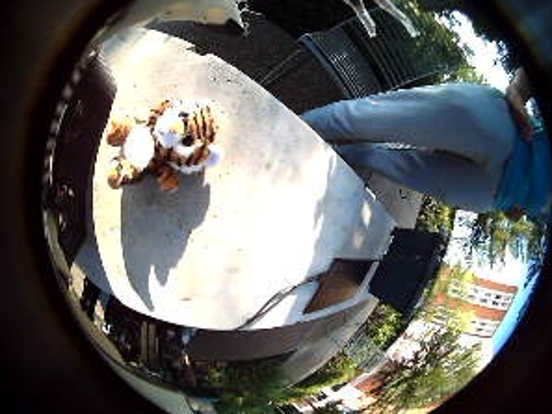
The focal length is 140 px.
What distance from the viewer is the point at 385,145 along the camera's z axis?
0.46 m

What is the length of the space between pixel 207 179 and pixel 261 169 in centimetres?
9.8

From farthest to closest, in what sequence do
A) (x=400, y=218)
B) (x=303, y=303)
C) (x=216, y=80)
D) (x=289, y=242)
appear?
(x=400, y=218) > (x=303, y=303) > (x=289, y=242) > (x=216, y=80)

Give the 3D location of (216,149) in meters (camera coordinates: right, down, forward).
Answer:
(-0.088, -0.080, 0.184)

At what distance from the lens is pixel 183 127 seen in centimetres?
13.3

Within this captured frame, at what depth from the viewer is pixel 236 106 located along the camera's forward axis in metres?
0.21

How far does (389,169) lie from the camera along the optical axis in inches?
17.70

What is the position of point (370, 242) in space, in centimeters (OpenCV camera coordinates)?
(41.4, 17.2, 53.6)

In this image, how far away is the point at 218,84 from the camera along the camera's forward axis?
181 millimetres

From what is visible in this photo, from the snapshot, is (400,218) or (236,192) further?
(400,218)

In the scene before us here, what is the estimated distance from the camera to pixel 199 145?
0.16 m

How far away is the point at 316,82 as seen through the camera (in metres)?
0.77

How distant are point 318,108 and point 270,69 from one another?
0.53m

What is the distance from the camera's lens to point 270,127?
0.24 meters

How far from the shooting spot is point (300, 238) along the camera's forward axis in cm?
33.9

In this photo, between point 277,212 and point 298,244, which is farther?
point 298,244

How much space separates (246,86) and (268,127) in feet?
0.31

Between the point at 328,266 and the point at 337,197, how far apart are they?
22.5 cm

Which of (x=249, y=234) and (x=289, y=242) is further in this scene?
(x=289, y=242)

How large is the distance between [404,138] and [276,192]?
0.35 metres

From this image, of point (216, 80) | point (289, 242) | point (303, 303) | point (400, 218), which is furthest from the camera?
point (400, 218)

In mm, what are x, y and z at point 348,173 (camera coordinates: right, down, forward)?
(214, -95, 372)

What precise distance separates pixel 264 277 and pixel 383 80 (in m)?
1.14
